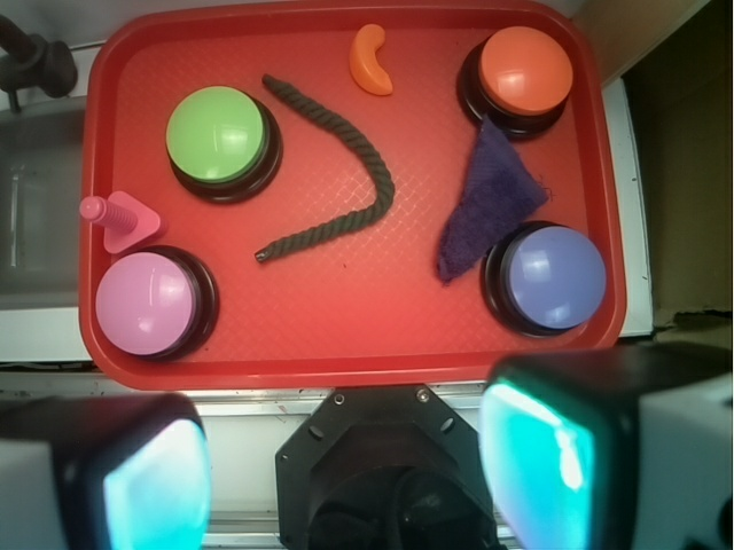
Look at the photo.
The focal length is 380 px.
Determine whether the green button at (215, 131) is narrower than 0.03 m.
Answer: No.
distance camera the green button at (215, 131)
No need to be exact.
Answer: Approx. 26 cm.
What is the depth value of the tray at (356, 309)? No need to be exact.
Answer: Approx. 29 cm.
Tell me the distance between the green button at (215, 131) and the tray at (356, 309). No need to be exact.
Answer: Approx. 16 cm.
